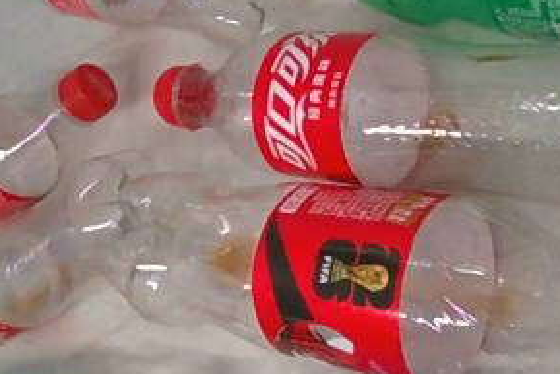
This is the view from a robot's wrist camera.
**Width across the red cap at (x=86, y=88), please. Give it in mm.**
Best guess: 31 millimetres.

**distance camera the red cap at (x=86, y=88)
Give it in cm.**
Estimated at 41.5 centimetres.

